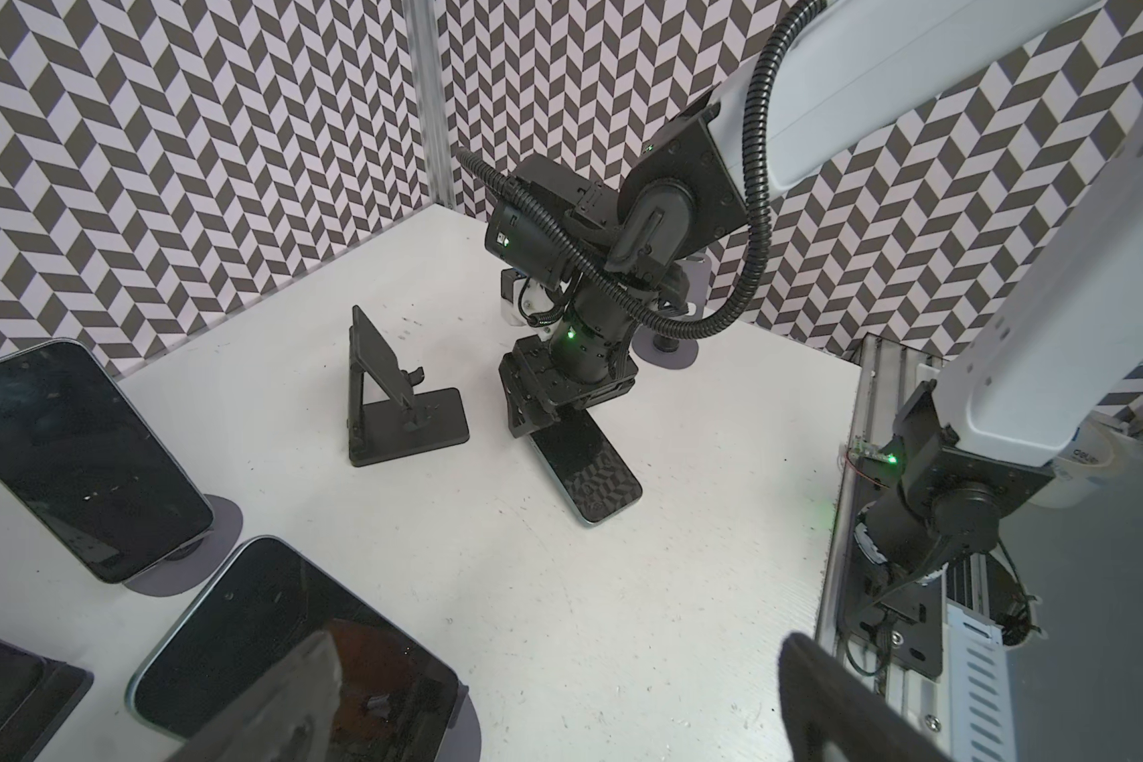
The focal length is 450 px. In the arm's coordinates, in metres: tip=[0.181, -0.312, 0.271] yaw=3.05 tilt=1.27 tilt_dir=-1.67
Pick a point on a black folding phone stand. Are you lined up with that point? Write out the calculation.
Black folding phone stand: at (400, 426)
Spot straight below the gripper: below the picture
Error right in the picture ≈ -0.135 m
Error up in the picture ≈ 0.274 m
Picture right, in the arm's axes = (cos(yaw), sin(yaw)) = (cos(3.05), sin(3.05)) = (-0.996, 0.091)
Picture up, in the arm's axes = (-sin(yaw), cos(yaw)) = (-0.091, -0.996)
Move = error right × picture right + error up × picture up = -0.135 × (-0.996, 0.091) + 0.274 × (-0.091, -0.996) = (0.110, -0.285) m
Target = tip + move = (0.181, -0.312) + (0.110, -0.285) = (0.291, -0.597) m
Length of the move = √(0.110² + (-0.285)²) = 0.305 m
Lined up (within 0.02 m)? 0.305 ≥ 0.02, so no
